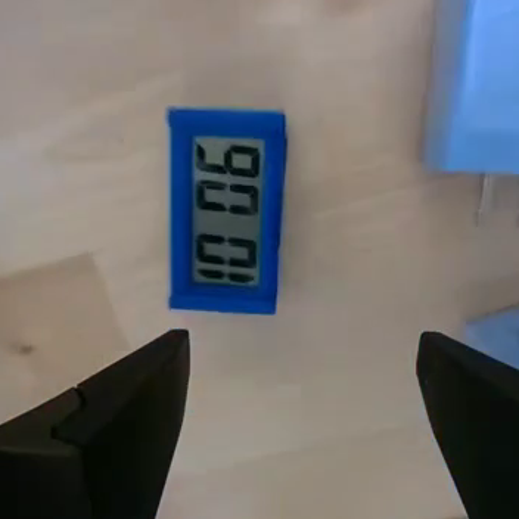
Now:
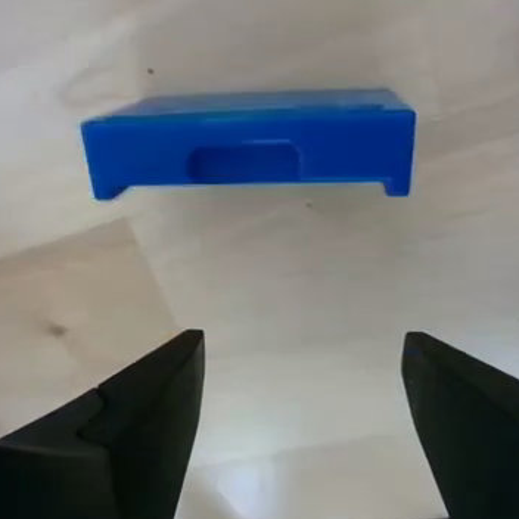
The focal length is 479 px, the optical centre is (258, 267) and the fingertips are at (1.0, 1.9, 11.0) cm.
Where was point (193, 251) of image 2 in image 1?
[145, 281]
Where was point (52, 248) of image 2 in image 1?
[27, 275]
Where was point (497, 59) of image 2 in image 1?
[367, 137]
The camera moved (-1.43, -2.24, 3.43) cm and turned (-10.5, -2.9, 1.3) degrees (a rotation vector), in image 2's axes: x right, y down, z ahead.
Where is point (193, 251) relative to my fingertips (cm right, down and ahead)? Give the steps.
In image 1: (145, 281)
Lens distortion: small
Without the rotation = (145, 281) rotated by (10.5, 2.9, -1.3) degrees = (169, 195)
Shift in y = 195 - 251 = -56 px
Pixels from centre = 195 - 267 = -72 px
Depth = (focal length × move down - pixels from centre × move ahead) / shift = (479 × (-2.24) - (-72) × 3.43) / (-56) = (-1072.96 - (-246.96)) / (-56) = -826 / (-56) = 14.8 cm
Right of the camera = (x - centre x) × depth / focal length = (193 - 258) × 14.8 / 479 = -2.0 cm
Down from the camera = (y - centre y) × depth / focal length = (251 - 267) × 14.8 / 479 = -0.5 cm
Offset = (right, down, depth) - fingertips = (-2.0, -0.5, 14.8) - (1.0, 1.9, 11.0) = (-3.0, -2.4, 3.8) cm
Would the fingertips close on that exact spot? no
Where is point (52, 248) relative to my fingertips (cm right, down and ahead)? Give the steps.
In image 1: (27, 275)
Lens distortion: small
Without the rotation = (27, 275) rotated by (10.5, 2.9, -1.3) degrees = (53, 192)
Shift in y = 192 - 248 = -56 px
Pixels from centre = 192 - 267 = -75 px
Depth = (focal length × move down - pixels from centre × move ahead) / shift = (479 × (-2.24) - (-75) × 3.43) / (-56) = (-1072.96 - (-257.25)) / (-56) = -815.71 / (-56) = 14.6 cm
Right of the camera = (x - centre x) × depth / focal length = (52 - 258) × 14.6 / 479 = -6.3 cm
Down from the camera = (y - centre y) × depth / focal length = (248 - 267) × 14.6 / 479 = -0.6 cm
Offset = (right, down, depth) - fingertips = (-6.3, -0.6, 14.6) - (1.0, 1.9, 11.0) = (-7.3, -2.5, 3.6) cm
Would the fingertips close on that exact spot? no
